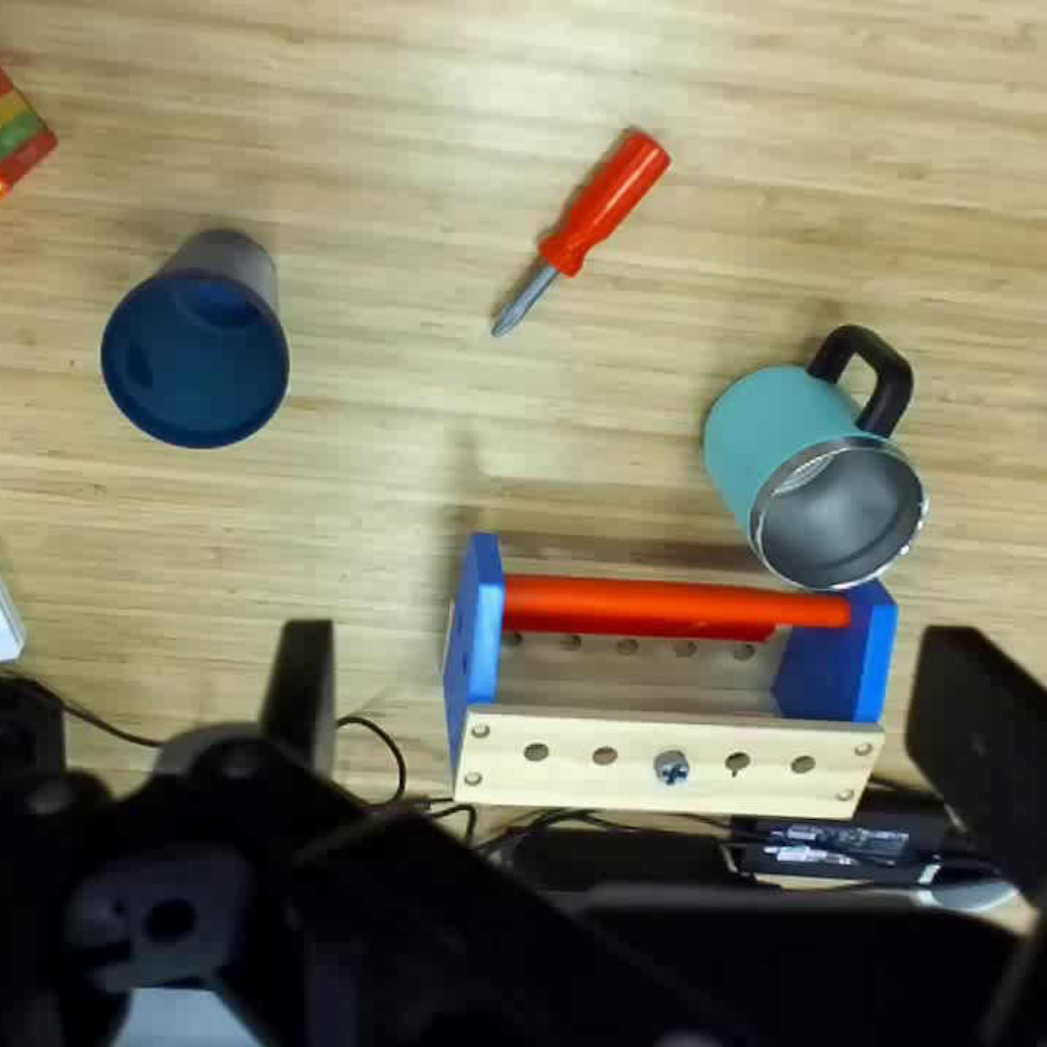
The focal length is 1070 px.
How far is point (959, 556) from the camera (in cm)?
73.2
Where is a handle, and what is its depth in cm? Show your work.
Position in the image: (623, 183)
Edges: (554, 265), (655, 141)
Apparent size = sqrt((655 - 554)^2 + (265 - 141)^2) = 160 px
Actual size ≈ 8.1 cm
Depth = focal length * actual size / apparent size = 1070 * 8.1 / 160 = 54.2 cm
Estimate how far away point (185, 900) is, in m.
0.114
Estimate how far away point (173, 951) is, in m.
0.115
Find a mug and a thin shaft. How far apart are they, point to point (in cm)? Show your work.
Mug: pixel (810, 470), depth ≈ 61.0 cm
Thin shaft: pixel (544, 274), depth ≈ 59.5 cm
Gap across the image ≈ 18.8 cm
Depth gap = 61.0 - 59.5 = 1.5 cm
Distance = sqrt(gap across the image^2 + depth gap^2) = sqrt(18.8^2 + 1.5^2) = 18.9 cm
